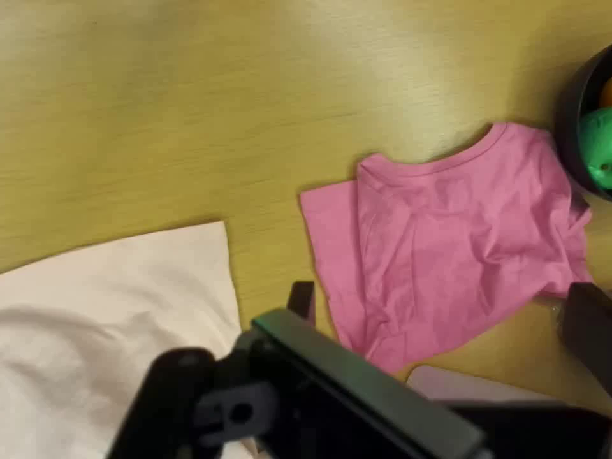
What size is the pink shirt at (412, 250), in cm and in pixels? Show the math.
Physical size ≈ 28.0 cm
Edges: (324, 286), (570, 188)
Size in the image = √((570 - 324)² + (286 - 188)²) = 265 px
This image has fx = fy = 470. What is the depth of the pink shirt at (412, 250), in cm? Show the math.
Distance = focal length · physical size / size in the image = 470 · 28.0 / 265 = 49.7 cm
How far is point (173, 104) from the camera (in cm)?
39.9
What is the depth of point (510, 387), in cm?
52.6
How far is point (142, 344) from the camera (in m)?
0.41
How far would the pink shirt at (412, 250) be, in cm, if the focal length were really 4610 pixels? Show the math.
Distance = focal length · physical size / size in the image = 4610 · 28.0 / 265 = 487.1 cm
